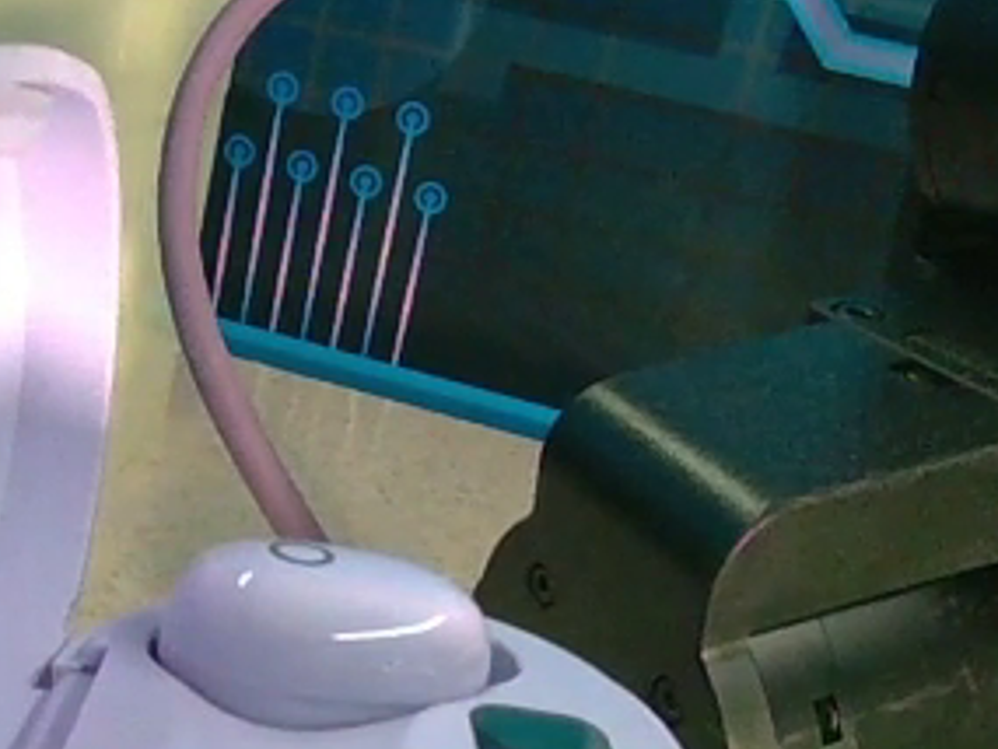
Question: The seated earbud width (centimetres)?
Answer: 1.1 centimeters

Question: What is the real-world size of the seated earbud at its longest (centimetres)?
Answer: 2.0 centimeters

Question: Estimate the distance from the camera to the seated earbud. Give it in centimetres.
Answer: 8.1 centimeters

